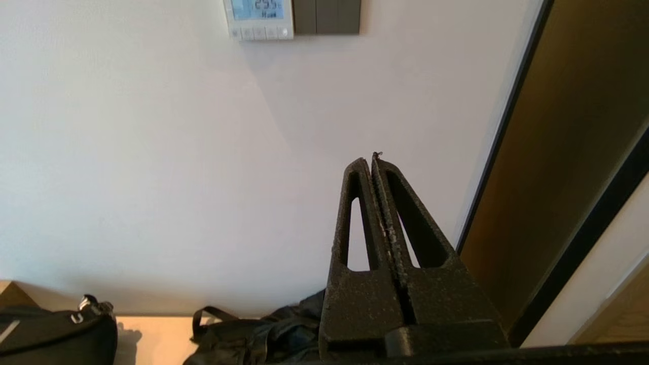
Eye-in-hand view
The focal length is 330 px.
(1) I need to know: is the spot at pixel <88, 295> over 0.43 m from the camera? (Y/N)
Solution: Y.
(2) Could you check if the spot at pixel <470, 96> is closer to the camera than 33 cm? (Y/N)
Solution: N.
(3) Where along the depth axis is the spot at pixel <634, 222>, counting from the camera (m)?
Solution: 0.724 m.
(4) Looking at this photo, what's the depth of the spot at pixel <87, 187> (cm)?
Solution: 64.1 cm.
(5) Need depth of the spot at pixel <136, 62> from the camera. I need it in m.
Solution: 0.491 m.
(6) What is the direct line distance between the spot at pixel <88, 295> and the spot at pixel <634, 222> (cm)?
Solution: 128.4 cm.
